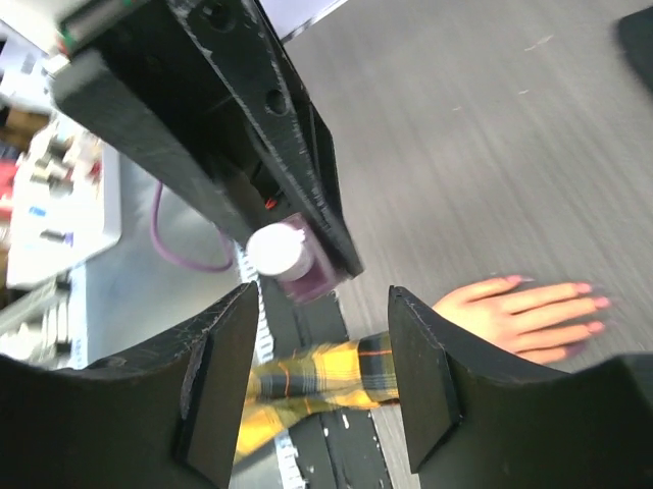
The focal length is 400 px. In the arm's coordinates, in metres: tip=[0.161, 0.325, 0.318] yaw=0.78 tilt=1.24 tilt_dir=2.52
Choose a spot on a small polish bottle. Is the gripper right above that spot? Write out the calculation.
Small polish bottle: at (284, 250)
Spot straight below the gripper: (320, 292)
Offset right in the picture ≈ 0.004 m
Offset up in the picture ≈ 0.007 m
Picture right, in the arm's axes = (cos(yaw), sin(yaw)) = (cos(0.78), sin(0.78)) = (0.711, 0.703)
Picture up, in the arm's axes = (-sin(yaw), cos(yaw)) = (-0.703, 0.711)
Move = offset right × picture right + offset up × picture up = 0.004 × (0.711, 0.703) + 0.007 × (-0.703, 0.711) = (-0.002, 0.008) m
Target = tip + move = (0.161, 0.325) + (-0.002, 0.008) = (0.159, 0.333) m
Length of the move = √((-0.002)² + 0.008²) = 0.008 m
Lined up (within 0.02 m)? 0.008 < 0.02, so yes
